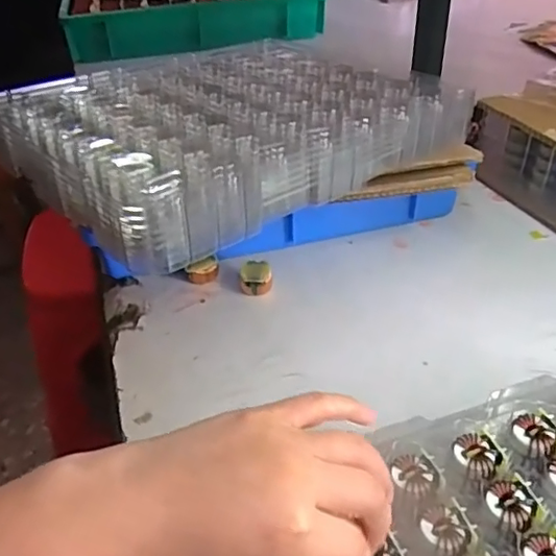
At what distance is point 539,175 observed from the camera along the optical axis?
602mm

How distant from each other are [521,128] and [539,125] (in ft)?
0.066

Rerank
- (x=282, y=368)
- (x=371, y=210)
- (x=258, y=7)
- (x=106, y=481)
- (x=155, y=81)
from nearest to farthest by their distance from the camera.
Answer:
(x=106, y=481) < (x=282, y=368) < (x=155, y=81) < (x=371, y=210) < (x=258, y=7)

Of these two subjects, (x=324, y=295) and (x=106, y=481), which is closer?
(x=106, y=481)

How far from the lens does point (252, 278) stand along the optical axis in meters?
0.520

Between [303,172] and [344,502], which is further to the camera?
[303,172]

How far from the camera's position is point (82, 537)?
23.2 centimetres

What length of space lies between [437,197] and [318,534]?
0.417 m

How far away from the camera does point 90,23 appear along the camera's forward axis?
940 millimetres

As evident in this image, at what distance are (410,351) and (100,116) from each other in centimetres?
30.3

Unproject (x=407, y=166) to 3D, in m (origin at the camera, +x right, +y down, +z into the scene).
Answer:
(0.109, -0.094, 0.504)

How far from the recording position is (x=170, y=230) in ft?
1.101

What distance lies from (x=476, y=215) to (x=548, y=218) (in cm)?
6.8

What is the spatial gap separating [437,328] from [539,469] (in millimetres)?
171

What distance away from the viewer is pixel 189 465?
247 mm

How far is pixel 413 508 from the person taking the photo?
329 mm

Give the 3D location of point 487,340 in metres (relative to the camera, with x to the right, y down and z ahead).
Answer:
(0.167, 0.050, 0.484)

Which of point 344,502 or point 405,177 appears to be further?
point 405,177

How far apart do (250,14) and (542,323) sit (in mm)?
729

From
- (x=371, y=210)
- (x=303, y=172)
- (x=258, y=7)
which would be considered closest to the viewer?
(x=303, y=172)

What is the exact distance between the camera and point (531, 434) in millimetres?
360

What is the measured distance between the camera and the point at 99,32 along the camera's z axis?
0.953 meters

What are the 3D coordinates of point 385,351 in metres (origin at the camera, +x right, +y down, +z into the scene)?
(0.085, 0.058, 0.483)
